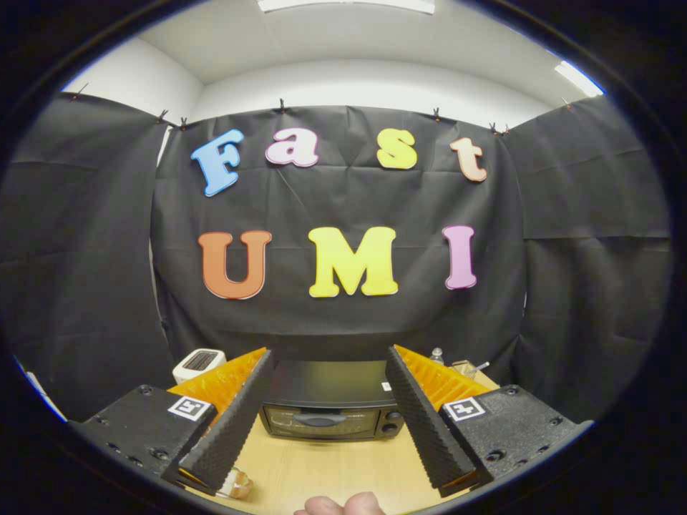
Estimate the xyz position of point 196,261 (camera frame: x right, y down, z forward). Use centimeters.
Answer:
(-61.6, 1.7, 82.8)

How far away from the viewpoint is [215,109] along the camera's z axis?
1.000 meters

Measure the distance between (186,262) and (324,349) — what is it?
0.708 m

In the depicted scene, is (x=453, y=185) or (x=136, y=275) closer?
(x=136, y=275)

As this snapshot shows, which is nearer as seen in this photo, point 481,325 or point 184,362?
point 184,362

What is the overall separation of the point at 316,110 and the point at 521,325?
1852 mm

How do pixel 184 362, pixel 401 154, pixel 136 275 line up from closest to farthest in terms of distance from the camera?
pixel 184 362 < pixel 136 275 < pixel 401 154

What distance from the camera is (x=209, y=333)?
31.18 inches

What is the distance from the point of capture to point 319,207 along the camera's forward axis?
897 millimetres

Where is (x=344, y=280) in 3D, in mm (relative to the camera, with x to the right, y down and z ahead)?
(4, 101, 873)

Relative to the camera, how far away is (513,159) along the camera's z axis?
3.688ft

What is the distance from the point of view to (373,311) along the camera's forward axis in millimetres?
868

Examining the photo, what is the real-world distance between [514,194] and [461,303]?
0.901 metres

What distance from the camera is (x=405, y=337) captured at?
872mm

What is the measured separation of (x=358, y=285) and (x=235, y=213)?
60.4 cm

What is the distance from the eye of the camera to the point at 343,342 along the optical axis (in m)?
0.840

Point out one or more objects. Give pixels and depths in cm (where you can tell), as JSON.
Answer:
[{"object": "worktop", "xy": [333, 464]}, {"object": "white toaster", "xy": [198, 363], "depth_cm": 55.0}, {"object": "food", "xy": [240, 484]}, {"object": "toaster oven", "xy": [328, 410], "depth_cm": 38.0}]

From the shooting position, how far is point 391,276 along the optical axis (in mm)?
893
